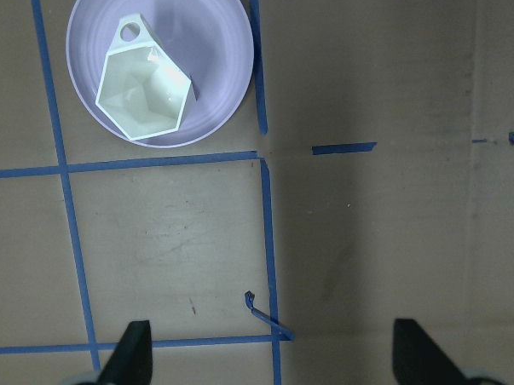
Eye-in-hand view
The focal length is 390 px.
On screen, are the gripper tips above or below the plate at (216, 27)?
Below.
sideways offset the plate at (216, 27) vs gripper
0.042 m to the left.
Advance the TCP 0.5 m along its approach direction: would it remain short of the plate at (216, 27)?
No.
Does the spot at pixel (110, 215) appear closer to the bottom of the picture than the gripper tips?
No.
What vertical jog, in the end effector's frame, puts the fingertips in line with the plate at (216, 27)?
0.197 m up.
